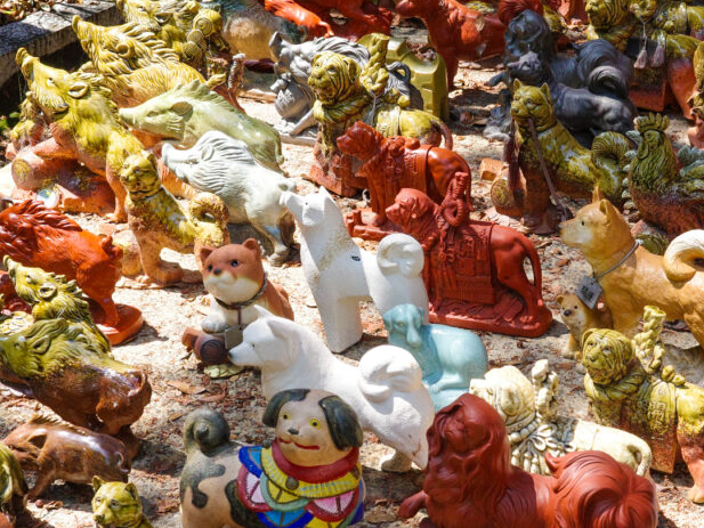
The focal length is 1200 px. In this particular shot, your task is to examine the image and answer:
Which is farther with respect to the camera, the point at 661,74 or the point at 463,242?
the point at 661,74

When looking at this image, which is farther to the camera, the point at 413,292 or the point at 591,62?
the point at 591,62

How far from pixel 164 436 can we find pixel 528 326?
6.03 ft

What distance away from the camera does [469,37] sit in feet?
27.2

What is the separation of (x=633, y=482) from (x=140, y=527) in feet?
5.28

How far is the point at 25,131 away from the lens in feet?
23.6

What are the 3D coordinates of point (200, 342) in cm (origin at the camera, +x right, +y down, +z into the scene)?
(-68, 35, 544)

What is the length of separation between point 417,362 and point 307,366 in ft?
1.44

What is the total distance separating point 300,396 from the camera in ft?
13.6

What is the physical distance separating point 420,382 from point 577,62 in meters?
3.42

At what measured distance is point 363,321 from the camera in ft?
20.0

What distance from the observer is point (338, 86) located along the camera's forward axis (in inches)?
265

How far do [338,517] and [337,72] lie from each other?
10.3 feet

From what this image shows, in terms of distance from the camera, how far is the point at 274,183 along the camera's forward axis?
622cm

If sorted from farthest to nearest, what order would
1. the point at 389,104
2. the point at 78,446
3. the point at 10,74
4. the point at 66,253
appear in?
1. the point at 10,74
2. the point at 389,104
3. the point at 66,253
4. the point at 78,446

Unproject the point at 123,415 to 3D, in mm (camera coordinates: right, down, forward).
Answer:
(-921, 612, 4888)

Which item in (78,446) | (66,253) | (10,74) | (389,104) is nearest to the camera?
(78,446)

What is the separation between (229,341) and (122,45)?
9.31ft

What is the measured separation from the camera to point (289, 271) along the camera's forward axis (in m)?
6.50

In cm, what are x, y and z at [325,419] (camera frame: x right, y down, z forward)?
(-9, 53, 408)

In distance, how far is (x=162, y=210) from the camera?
6067 millimetres

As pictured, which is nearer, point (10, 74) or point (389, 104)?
point (389, 104)

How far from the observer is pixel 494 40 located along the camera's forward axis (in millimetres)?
8400
